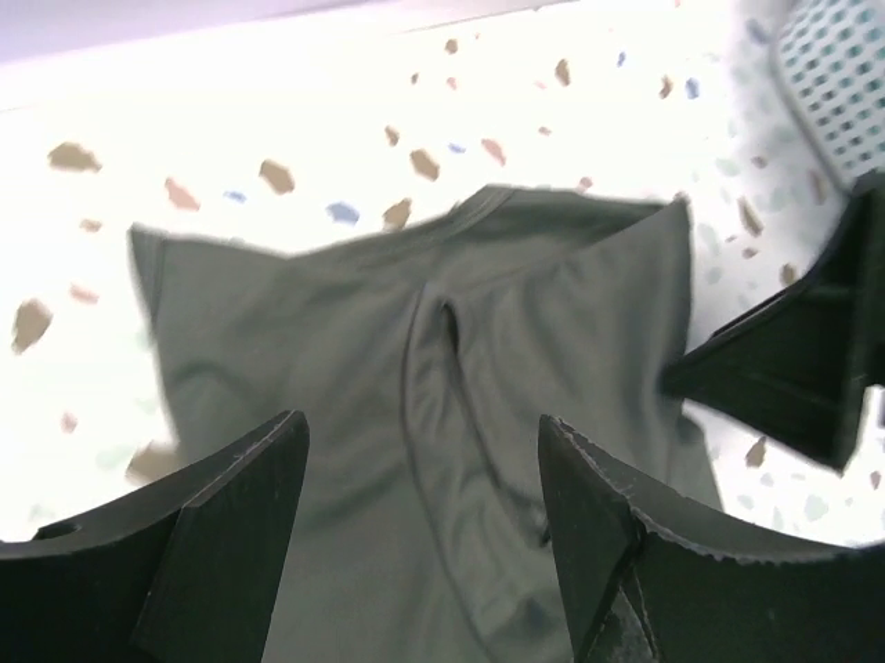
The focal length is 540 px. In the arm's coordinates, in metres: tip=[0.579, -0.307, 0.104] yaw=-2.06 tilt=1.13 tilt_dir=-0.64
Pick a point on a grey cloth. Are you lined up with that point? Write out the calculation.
Grey cloth: pixel (422, 344)
Spot straight below the gripper: (367, 443)
Offset right in the picture ≈ 0.023 m
Offset up in the picture ≈ 0.044 m
Picture right, in the arm's axes = (cos(yaw), sin(yaw)) = (cos(-2.06), sin(-2.06)) = (-0.470, -0.883)
Picture up, in the arm's axes = (-sin(yaw), cos(yaw)) = (0.883, -0.470)
Move = offset right · picture right + offset up · picture up = 0.023 · (-0.470, -0.883) + 0.044 · (0.883, -0.470) = (0.028, -0.041) m
Goal = tip + move = (0.579, -0.307) + (0.028, -0.041) = (0.607, -0.348) m
Length of the move = √(0.028² + (-0.041)²) = 0.050 m
Lined up (within 0.02 m)? 0.050 ≥ 0.02, so no
